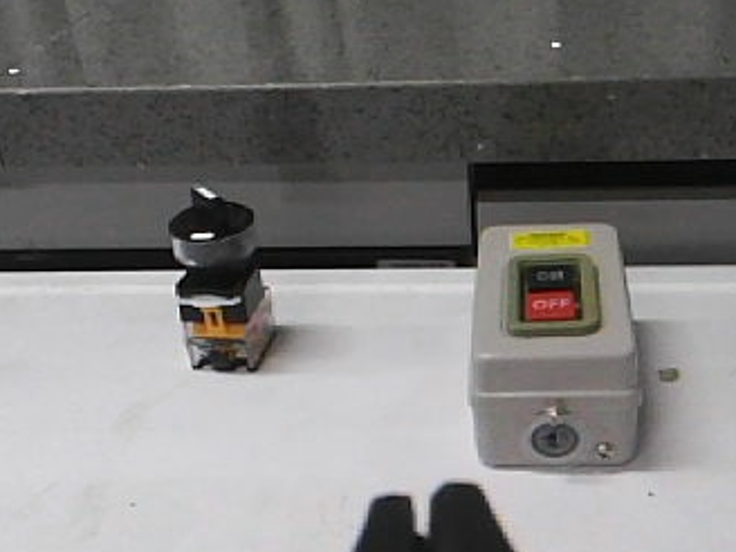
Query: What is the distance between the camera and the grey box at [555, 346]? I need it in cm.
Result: 37.0 cm
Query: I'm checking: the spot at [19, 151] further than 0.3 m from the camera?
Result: Yes
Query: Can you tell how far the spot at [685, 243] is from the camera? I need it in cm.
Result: 51.2 cm
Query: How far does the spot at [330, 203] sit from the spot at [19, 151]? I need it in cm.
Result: 14.7 cm
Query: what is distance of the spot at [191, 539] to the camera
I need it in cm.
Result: 38.0 cm
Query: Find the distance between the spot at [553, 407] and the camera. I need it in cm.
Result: 37.4 cm
